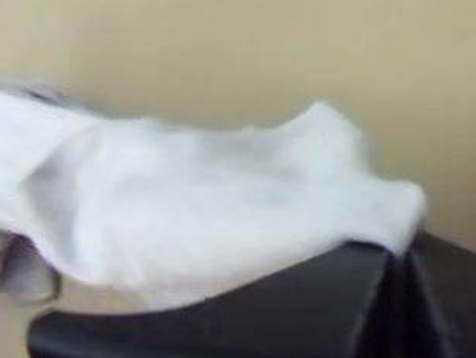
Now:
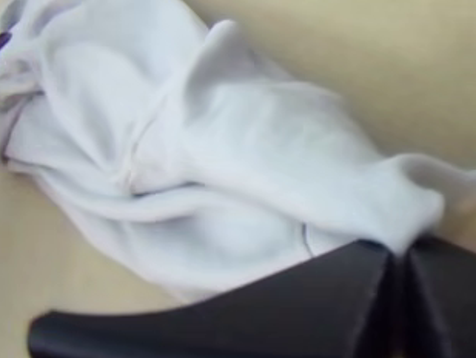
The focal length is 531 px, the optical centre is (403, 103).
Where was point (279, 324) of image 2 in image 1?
on the gripper
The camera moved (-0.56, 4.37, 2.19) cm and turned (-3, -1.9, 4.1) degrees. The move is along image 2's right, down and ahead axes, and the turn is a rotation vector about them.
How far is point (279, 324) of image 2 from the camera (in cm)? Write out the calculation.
In image 1: it moves with the camera, so can't triangulate
Estimated depth ≈ 5.1 cm
